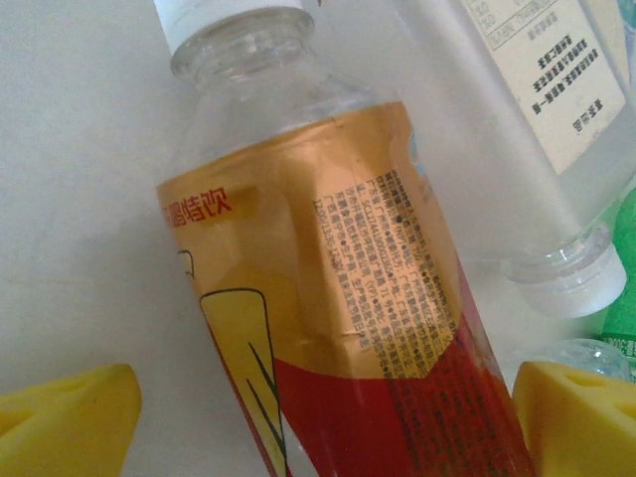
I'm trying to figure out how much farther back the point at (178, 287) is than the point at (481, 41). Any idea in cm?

2.8 cm

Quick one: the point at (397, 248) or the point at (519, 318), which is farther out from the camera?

the point at (519, 318)

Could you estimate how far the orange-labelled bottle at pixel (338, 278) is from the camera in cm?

6.3 cm

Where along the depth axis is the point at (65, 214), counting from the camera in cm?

9.6 cm

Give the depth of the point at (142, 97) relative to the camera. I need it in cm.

10.4 cm

